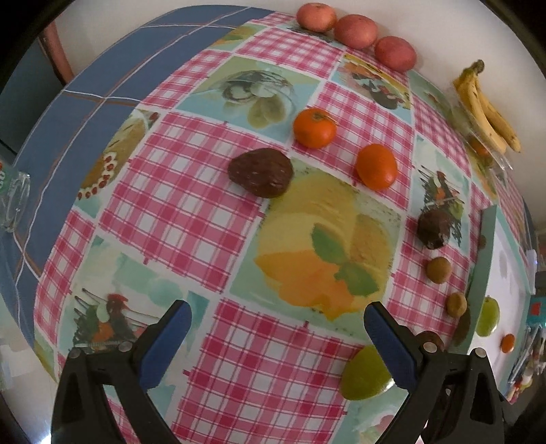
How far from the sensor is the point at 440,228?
137 millimetres

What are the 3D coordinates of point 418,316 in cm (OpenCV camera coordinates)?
(13.1, 7.0, 15.1)

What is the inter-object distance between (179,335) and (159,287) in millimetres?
51

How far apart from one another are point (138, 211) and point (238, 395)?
153 millimetres

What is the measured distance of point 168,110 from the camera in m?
0.15

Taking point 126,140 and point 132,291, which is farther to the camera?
point 126,140

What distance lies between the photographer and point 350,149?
0.17 m

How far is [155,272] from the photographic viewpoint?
128mm

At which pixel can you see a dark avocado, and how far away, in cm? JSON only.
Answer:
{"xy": [260, 172], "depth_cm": 12.7}

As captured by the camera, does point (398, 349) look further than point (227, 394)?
No

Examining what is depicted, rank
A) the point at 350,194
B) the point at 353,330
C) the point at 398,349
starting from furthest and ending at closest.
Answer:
the point at 350,194 → the point at 353,330 → the point at 398,349

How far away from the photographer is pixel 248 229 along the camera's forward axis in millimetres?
144

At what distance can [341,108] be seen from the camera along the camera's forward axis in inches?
7.11

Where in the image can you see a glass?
[14, 201]

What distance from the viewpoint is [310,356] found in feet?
0.43

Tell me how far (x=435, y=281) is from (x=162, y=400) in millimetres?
244

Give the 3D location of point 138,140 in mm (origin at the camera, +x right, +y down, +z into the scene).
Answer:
(-125, -90, 144)

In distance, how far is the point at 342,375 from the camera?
0.12 meters

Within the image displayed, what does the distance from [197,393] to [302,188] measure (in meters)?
0.17
